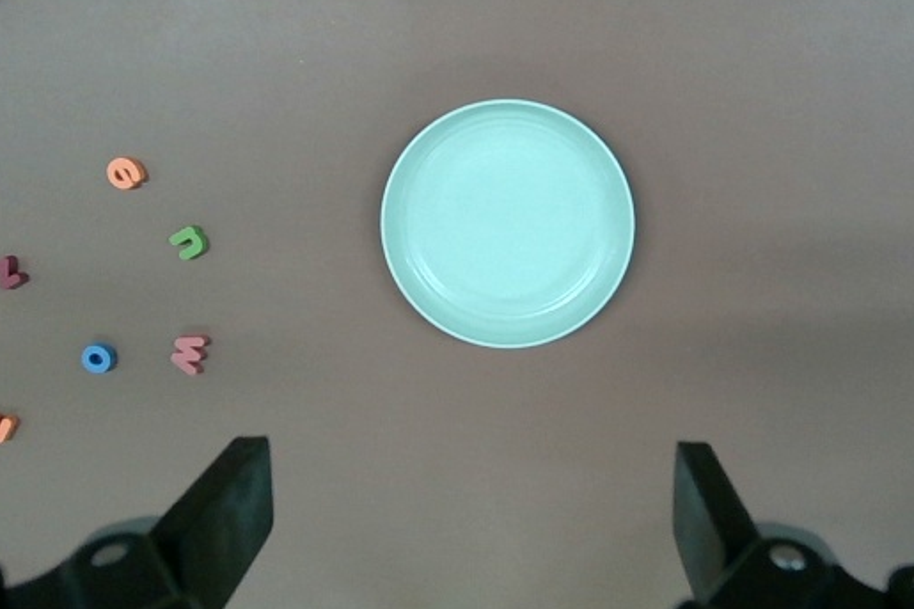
Looking at this frame, how far are the fingertips from the blue plate at (506, 203)? 397 mm from the fingertips.
